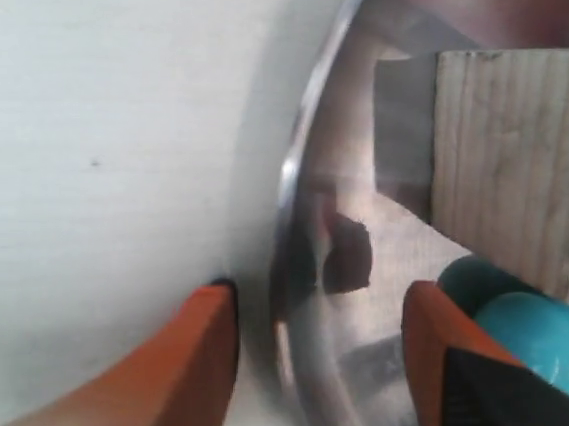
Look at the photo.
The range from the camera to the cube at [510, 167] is 10.7 cm.
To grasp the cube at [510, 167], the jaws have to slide right.
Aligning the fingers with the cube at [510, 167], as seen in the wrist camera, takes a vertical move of 3.8 cm up.
